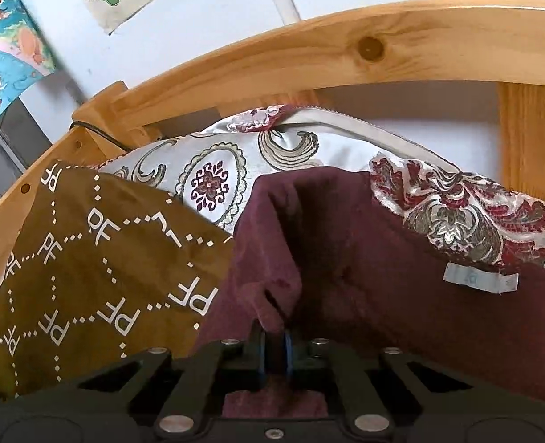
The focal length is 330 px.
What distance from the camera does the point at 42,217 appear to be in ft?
0.840

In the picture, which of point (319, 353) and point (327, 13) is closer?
point (319, 353)

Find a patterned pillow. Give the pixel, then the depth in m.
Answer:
(227, 171), 0.261 m

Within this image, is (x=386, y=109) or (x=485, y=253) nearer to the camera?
(x=485, y=253)

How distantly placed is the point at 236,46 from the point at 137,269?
0.193 meters

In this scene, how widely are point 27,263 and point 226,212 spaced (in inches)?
7.75

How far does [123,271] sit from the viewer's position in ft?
0.755

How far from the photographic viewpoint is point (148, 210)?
0.794 feet

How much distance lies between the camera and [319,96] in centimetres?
24.5

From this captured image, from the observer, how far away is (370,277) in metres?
0.190

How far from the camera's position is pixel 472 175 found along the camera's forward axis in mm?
221

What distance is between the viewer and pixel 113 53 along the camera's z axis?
387mm

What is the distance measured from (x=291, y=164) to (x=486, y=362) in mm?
189

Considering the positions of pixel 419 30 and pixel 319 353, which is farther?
pixel 419 30

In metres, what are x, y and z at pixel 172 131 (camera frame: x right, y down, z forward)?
(-0.126, -0.116, 0.397)

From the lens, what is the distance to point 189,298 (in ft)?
0.734

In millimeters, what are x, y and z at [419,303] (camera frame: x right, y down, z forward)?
(86, 47, 176)

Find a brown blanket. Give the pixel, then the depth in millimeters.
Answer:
[92,260], 233 millimeters

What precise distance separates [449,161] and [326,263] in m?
0.148
